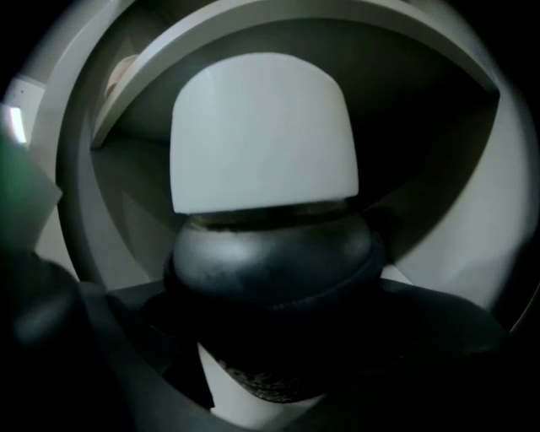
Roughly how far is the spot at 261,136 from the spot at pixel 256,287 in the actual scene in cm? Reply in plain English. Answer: Somewhere around 8.3 cm.
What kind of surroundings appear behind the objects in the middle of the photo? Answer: Pale panels, like a shelf or compartment
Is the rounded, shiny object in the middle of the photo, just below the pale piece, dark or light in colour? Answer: It is dark in colour.
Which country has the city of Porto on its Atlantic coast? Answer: Portugal
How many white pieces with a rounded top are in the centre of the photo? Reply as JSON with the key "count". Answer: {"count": 1}
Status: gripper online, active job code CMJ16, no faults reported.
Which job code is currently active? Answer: CMJ16
